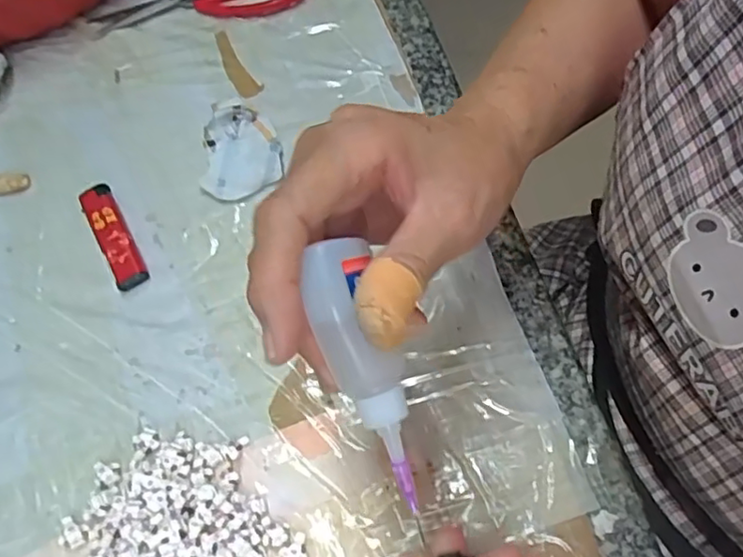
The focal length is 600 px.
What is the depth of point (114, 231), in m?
0.355
